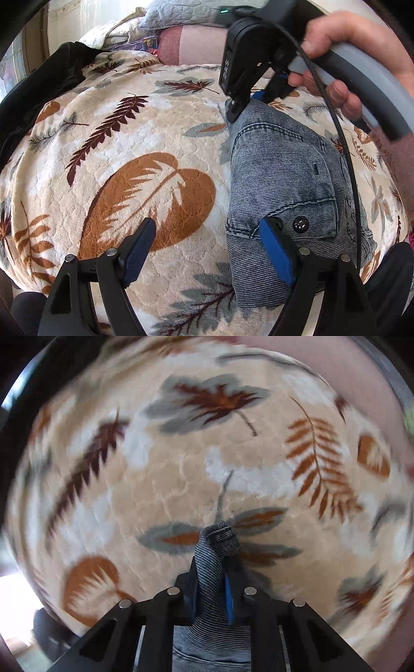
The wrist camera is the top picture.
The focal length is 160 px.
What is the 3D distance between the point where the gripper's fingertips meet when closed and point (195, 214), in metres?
0.02

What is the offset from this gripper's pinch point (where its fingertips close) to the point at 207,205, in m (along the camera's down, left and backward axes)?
(-0.007, -0.001, -0.027)

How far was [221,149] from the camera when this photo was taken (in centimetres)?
21.2

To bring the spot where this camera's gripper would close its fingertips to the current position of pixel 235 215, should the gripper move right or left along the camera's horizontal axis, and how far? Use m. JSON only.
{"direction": "right", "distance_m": 0.024}

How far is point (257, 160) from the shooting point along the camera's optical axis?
135mm

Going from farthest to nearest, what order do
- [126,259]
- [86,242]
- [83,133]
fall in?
[83,133]
[86,242]
[126,259]

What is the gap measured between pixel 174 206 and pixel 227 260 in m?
0.07

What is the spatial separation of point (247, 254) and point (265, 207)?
39 millimetres

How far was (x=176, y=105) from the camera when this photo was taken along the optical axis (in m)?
0.27

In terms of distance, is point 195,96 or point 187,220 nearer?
point 187,220

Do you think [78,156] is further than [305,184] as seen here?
Yes

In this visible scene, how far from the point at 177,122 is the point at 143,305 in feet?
0.79

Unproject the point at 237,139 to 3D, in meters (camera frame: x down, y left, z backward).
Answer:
(-0.038, -0.032, -0.158)

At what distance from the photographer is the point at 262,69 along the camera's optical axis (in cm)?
12.2

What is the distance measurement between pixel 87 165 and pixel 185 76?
34.5cm

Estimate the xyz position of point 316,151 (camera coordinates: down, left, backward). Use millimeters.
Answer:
(-27, -116, -137)

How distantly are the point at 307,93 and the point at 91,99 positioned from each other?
0.72m

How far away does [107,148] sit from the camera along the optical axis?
0.604 feet

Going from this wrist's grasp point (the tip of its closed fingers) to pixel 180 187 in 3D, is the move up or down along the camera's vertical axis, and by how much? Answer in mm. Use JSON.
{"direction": "up", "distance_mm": 25}

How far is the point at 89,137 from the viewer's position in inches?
7.53

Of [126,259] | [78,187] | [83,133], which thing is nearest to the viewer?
[126,259]

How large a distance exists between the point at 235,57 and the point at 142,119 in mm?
181

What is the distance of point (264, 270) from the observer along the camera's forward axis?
91mm

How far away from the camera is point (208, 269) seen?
120mm

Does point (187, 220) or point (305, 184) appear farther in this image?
point (187, 220)

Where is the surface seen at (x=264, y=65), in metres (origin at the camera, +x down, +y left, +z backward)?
(-0.107, -0.055, -0.117)

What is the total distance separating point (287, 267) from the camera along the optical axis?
6.3cm
